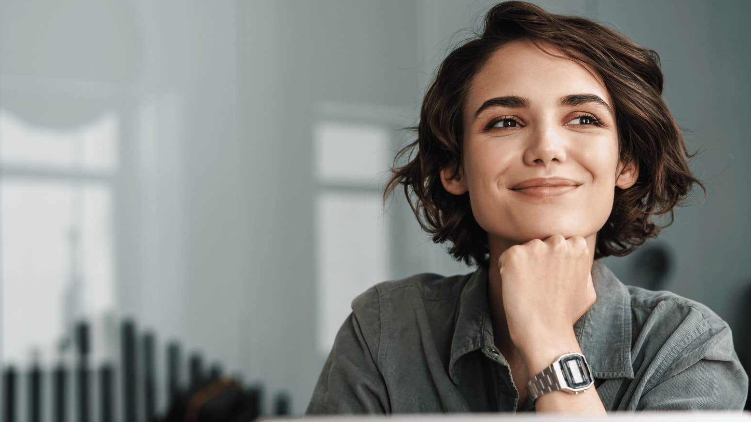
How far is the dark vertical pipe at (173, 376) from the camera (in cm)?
300.2
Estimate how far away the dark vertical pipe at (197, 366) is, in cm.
302.0
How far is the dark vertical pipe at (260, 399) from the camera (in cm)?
307.6
